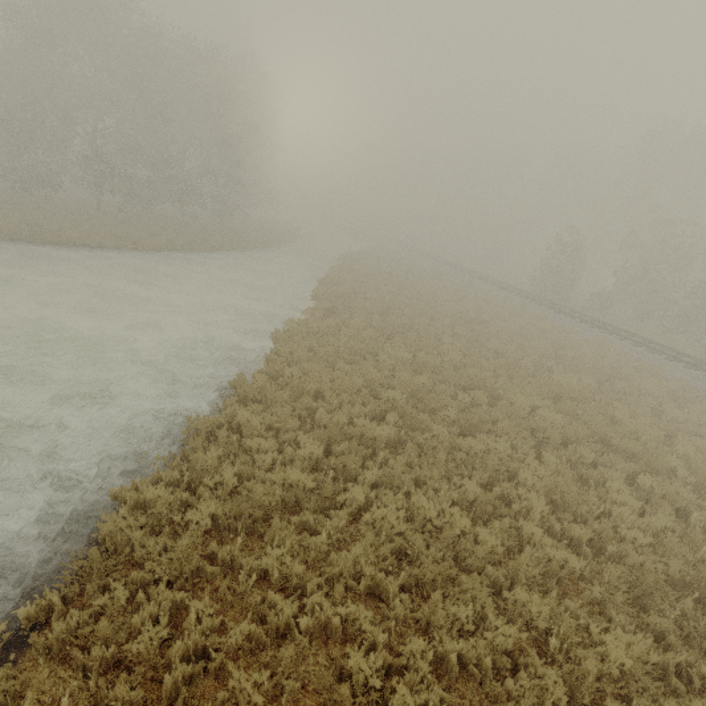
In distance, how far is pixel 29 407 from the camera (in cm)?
865

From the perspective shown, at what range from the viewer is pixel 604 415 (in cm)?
1298

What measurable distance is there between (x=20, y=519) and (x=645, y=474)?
11809 millimetres

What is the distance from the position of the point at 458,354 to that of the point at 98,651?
13.8 m

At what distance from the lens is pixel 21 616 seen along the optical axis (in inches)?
168

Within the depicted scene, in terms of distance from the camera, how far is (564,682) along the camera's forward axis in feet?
16.0

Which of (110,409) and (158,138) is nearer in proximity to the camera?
(110,409)

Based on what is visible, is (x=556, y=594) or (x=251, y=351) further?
(x=251, y=351)

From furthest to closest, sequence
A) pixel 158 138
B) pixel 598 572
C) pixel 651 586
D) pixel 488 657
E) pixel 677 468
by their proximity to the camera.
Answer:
pixel 158 138, pixel 677 468, pixel 598 572, pixel 651 586, pixel 488 657

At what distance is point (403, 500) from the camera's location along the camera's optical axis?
23.6ft

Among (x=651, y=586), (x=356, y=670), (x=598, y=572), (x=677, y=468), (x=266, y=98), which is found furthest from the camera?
(x=266, y=98)

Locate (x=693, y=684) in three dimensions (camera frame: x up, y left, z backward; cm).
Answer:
(-413, -422, -535)

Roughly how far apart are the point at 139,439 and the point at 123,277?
46.3 ft

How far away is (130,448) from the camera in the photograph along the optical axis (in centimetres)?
779

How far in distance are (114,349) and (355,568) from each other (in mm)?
10081

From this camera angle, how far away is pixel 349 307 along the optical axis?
20.5m

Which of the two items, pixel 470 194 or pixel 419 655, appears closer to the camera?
pixel 419 655

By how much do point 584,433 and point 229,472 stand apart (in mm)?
9018

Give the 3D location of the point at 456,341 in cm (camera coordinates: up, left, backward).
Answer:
(47, -433, -1824)
